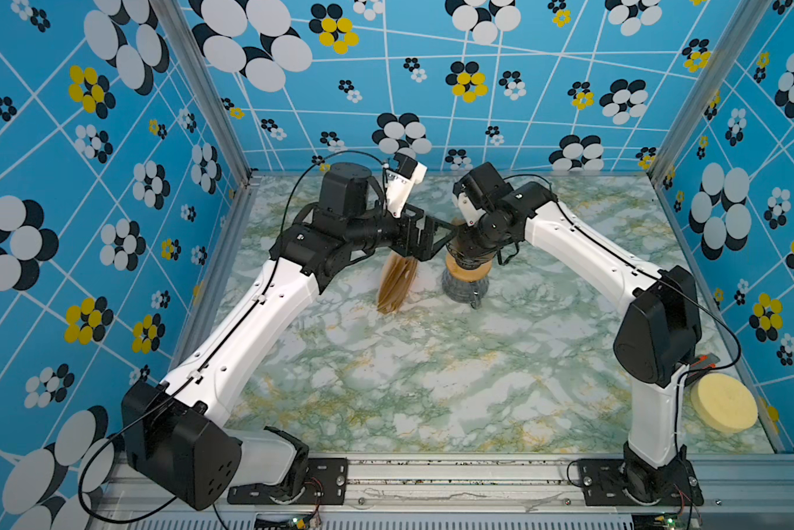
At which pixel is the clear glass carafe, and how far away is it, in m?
(473, 292), 0.901 m
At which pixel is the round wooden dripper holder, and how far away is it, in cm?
(468, 275), 90.4 cm
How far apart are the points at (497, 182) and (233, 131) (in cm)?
79.0
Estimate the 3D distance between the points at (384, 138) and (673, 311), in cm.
83.8
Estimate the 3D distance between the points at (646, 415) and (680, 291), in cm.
21.7
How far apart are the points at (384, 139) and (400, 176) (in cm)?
58.0
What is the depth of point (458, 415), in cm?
82.8
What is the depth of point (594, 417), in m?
0.82
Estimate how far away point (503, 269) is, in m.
1.03
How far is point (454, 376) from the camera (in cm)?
87.7
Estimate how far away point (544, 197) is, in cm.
63.5
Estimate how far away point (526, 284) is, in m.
1.00
